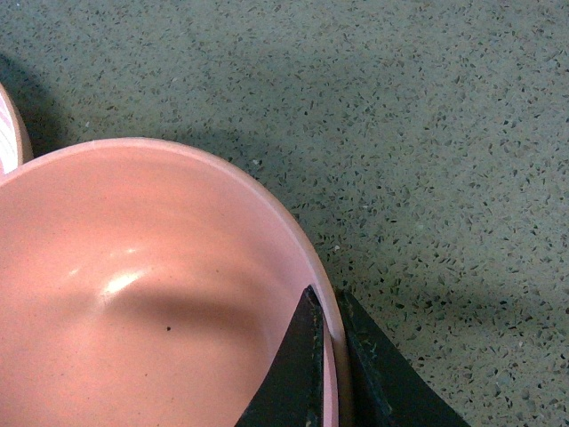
What depth would a depth sensor at the camera report for the bowl located at <134, 268> (metres)? -> 0.138 metres
What depth would a depth sensor at the camera report for the spot at pixel <423, 102> (metres)? -> 0.158 metres
What depth would a depth sensor at the camera report for the spot at pixel <421, 52> (metres)? -> 0.165 metres
What depth would a depth sensor at the camera report for the spot at pixel <238, 361> (metres)? -> 0.129 metres
